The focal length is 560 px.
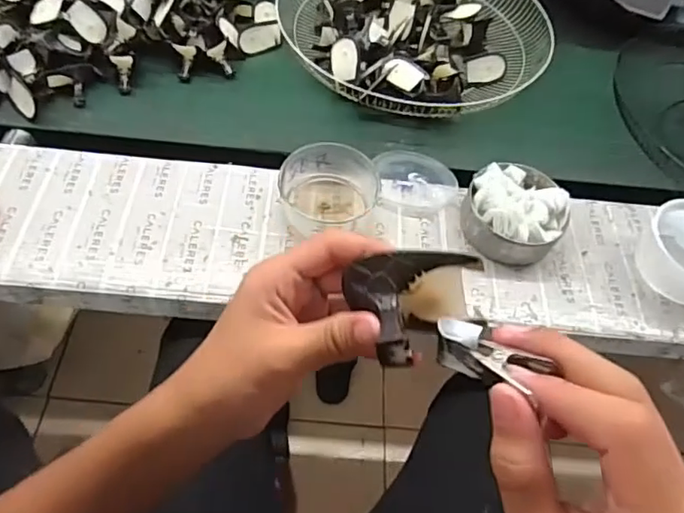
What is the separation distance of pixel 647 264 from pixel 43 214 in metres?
0.727

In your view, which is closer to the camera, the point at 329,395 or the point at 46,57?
the point at 46,57

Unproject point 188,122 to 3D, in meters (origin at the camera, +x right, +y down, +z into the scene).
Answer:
(-0.230, -0.202, 0.814)

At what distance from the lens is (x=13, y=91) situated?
747 mm

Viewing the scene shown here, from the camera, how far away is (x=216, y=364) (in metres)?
0.297

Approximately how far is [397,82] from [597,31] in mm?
441

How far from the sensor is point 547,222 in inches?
27.04

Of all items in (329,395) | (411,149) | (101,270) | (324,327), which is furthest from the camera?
(329,395)

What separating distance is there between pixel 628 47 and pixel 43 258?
943 millimetres

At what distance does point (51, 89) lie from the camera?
0.787 m

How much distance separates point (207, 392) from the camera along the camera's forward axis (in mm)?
295

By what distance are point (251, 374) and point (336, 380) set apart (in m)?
1.225

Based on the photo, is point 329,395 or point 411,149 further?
point 329,395

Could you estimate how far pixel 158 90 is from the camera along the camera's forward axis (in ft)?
2.674

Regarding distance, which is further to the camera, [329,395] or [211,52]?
[329,395]

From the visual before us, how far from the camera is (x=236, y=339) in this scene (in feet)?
0.969

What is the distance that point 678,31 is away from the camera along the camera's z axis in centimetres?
96.0

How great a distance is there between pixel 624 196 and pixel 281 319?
72.2cm

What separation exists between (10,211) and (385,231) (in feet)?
1.479

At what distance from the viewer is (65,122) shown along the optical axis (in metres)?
0.771

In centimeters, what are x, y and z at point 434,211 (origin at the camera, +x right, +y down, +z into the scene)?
(11.7, -5.9, 71.2)

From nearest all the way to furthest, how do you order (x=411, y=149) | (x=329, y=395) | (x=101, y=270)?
(x=101, y=270), (x=411, y=149), (x=329, y=395)

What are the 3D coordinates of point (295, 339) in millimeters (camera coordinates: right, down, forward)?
(-24, 41, 289)
